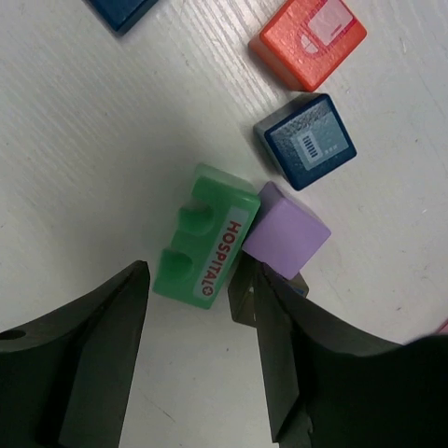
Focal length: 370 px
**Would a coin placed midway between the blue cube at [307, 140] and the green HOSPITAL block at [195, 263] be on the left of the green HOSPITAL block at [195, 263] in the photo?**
No.

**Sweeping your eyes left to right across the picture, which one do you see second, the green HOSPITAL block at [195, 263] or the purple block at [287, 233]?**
The purple block.

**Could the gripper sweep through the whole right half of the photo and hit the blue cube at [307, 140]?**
Yes.

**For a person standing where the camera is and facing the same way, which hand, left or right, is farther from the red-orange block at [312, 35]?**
Left.

